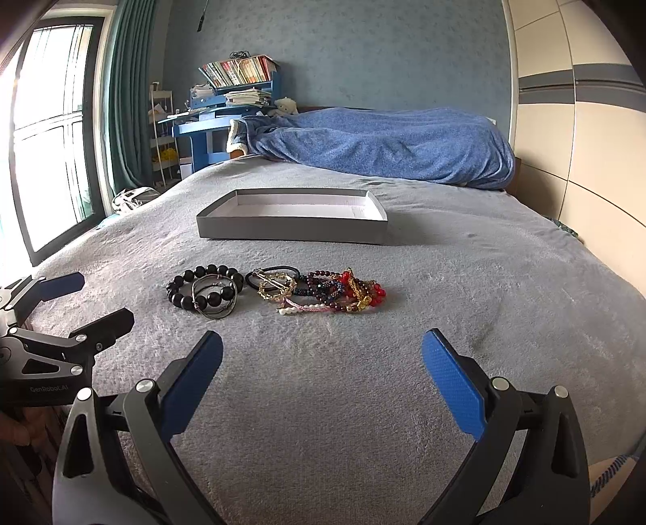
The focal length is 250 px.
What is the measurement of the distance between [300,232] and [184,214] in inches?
11.61

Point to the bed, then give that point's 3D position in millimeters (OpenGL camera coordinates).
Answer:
[485, 323], at (168, -59, -208)

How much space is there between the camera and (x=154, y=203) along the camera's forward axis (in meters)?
0.523

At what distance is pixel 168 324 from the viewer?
201 millimetres

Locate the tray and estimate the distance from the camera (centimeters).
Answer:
(291, 232), 35.4 centimeters

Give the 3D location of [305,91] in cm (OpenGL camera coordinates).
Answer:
(-11.1, 134.2, -158.5)

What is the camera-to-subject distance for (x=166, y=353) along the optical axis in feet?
0.551

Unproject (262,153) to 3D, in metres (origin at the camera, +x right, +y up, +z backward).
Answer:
(-0.276, 0.541, -1.099)

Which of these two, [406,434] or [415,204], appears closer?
[406,434]

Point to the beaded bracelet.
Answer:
(202, 285)

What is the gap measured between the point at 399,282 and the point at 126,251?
425 millimetres

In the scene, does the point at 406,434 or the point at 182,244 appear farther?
the point at 182,244

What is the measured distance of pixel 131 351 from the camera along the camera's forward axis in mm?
162

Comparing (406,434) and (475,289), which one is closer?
(406,434)

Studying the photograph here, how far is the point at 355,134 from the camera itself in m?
1.043

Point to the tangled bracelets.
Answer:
(335, 293)

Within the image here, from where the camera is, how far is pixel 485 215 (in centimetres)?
55.8

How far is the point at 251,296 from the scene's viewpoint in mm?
249

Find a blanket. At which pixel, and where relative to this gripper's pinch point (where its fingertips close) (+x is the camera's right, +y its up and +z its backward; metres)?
(384, 148), offset (0.284, 0.556, -0.861)

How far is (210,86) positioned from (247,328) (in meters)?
2.115

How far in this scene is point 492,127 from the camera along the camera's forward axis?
85.3 cm

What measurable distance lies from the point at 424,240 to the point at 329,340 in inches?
10.59
